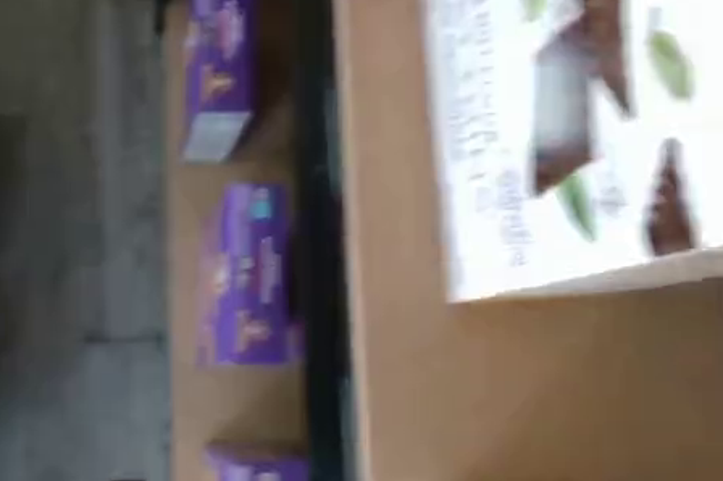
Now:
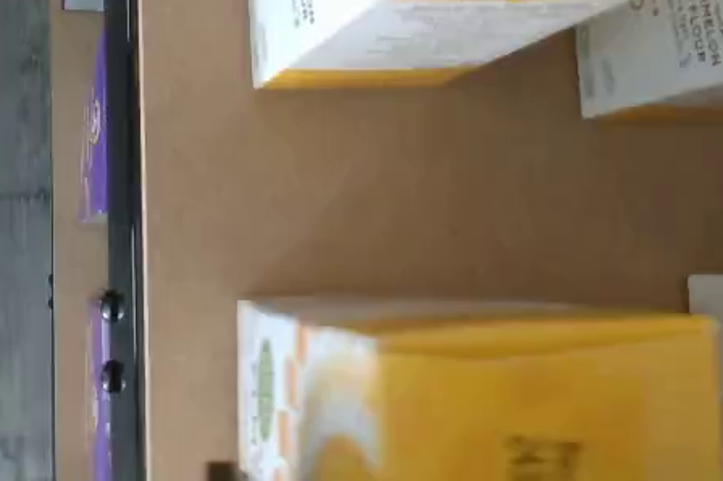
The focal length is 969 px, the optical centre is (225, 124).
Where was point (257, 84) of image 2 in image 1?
[453, 299]
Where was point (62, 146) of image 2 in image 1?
[179, 293]
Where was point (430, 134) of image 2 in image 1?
[606, 342]
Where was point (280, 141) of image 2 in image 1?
[477, 349]
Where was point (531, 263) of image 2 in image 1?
[701, 458]
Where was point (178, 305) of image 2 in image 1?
out of view
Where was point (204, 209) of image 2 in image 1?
[416, 410]
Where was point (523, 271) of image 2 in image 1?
[695, 466]
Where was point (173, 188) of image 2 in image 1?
[389, 391]
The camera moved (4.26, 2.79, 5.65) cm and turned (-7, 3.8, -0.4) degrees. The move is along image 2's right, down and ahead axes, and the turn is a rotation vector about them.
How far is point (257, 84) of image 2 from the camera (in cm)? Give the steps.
Same point in image 1: (453, 299)
Lens distortion: small
Corrected for the turn = (453, 299) rotated by (7, -3.8, 0.4) degrees = (383, 179)
Shift in x = 383 − 257 = 126 px
Pixels from centre = 383 − 225 = 158 px
Depth = (focal length × move right − pixels from centre × move ahead) / shift = (969 × 4.26 − 158 × 5.65) / 126 = (4127.94 − 892.7) / 126 = 3235.24 / 126 = 25.7 cm
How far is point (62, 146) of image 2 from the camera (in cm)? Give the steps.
Same point in image 1: (179, 293)
Lens distortion: small
Corrected for the turn = (179, 293) rotated by (7, -3.8, 0.4) degrees = (115, 173)
Shift in x = 115 − 62 = 53 px
Pixels from centre = 115 − 225 = -110 px
Depth = (focal length × move right − pixels from centre × move ahead) / shift = (969 × 4.26 − (-110) × 5.65) / 53 = (4127.94 − (-621.5)) / 53 = 4749.44 / 53 = 89.6 cm
